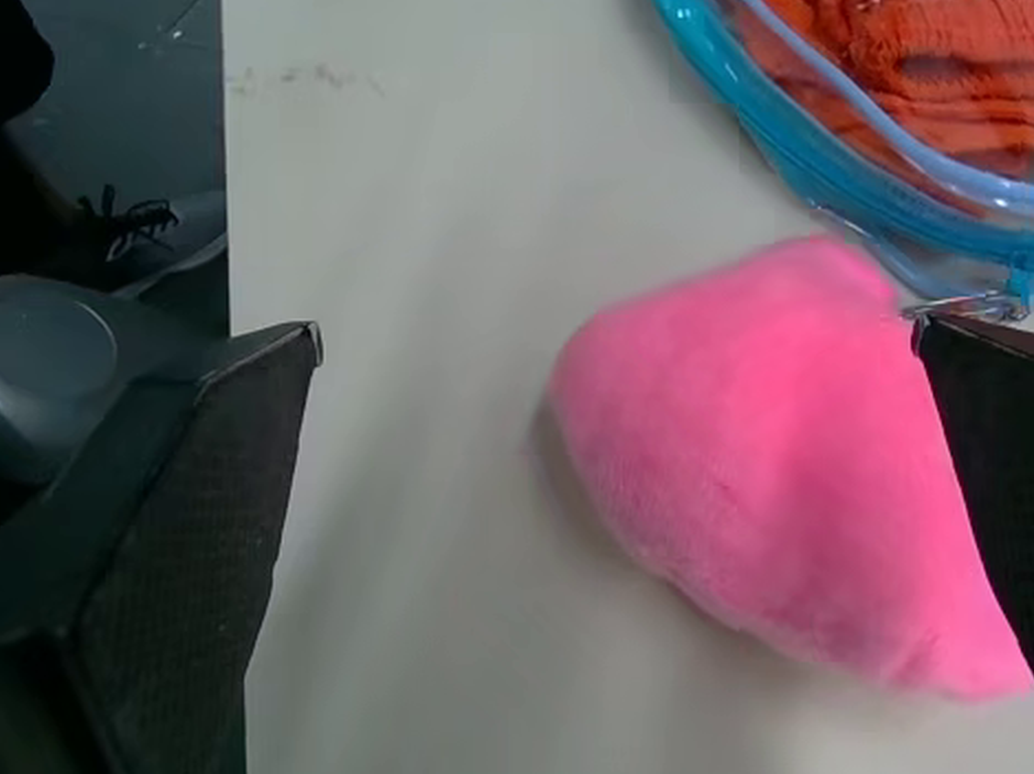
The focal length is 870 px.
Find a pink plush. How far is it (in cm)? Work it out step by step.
Position in the image: (746, 412)
Edges: (699, 277), (834, 661)
Size in pixels = √((834 − 699)² + (661 − 277)²) = 407 px
Actual size ≈ 7.5 cm
Depth = focal length × actual size ÷ size in pixels = 870 × 7.5 ÷ 407 = 16.0 cm
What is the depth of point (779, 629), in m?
0.144
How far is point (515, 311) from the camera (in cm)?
21.9
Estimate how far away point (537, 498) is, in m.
0.189
